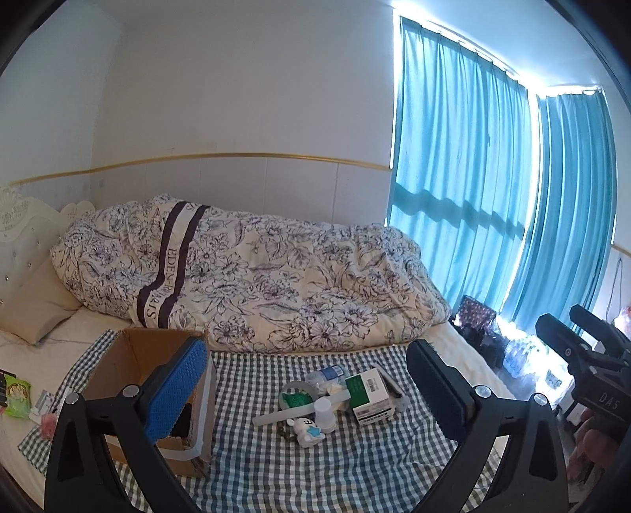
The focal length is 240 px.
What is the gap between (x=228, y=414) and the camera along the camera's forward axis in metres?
0.442

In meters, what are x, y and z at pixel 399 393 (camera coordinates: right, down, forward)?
(0.202, 0.264, 0.448)

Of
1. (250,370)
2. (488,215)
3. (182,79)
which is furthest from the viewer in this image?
(488,215)

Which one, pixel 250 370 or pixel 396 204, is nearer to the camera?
pixel 250 370

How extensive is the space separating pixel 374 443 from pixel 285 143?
1379 mm

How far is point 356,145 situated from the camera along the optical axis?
1.251m

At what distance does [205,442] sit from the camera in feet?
0.985

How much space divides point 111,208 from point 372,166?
4.623ft

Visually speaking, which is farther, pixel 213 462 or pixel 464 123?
pixel 464 123

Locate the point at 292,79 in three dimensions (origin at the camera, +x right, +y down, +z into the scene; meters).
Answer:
(-0.074, -1.107, 1.085)

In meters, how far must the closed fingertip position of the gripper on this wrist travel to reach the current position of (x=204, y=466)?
0.368

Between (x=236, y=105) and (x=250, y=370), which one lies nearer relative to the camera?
(x=250, y=370)

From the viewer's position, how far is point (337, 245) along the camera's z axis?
91.5cm

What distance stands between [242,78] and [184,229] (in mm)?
991

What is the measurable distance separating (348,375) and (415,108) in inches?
61.72

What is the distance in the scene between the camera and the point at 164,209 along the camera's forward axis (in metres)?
0.864

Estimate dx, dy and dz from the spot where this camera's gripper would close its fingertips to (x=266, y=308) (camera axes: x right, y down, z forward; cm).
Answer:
(-11.4, 7.6, 57.3)

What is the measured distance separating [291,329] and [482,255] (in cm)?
184.0

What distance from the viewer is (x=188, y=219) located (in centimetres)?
89.5

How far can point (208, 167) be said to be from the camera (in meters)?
1.229

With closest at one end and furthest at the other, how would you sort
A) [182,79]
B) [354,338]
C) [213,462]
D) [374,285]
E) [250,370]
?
[213,462], [250,370], [354,338], [374,285], [182,79]

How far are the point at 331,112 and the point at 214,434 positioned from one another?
1502 mm

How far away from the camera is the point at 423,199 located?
1452 millimetres

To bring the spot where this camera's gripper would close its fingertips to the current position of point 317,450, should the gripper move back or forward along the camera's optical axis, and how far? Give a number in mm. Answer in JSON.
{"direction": "forward", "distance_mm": 248}

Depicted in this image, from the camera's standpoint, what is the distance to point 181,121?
1.121m

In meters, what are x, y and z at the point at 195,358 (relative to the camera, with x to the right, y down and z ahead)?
(-0.050, 0.040, 0.098)

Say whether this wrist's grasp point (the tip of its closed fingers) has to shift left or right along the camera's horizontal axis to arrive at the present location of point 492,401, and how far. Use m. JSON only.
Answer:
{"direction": "right", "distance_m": 0.063}
